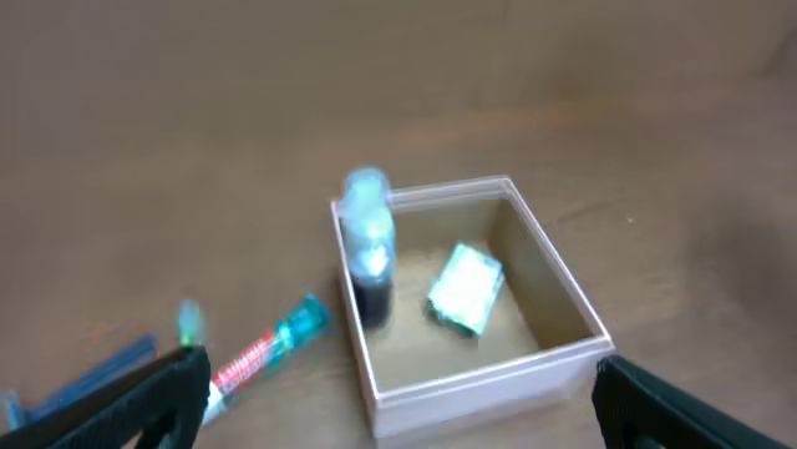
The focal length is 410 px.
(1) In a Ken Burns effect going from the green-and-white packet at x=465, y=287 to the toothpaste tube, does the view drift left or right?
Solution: Left
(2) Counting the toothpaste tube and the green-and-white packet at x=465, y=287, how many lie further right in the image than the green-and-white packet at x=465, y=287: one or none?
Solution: None
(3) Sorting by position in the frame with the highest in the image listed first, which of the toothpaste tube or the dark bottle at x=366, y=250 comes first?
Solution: The dark bottle
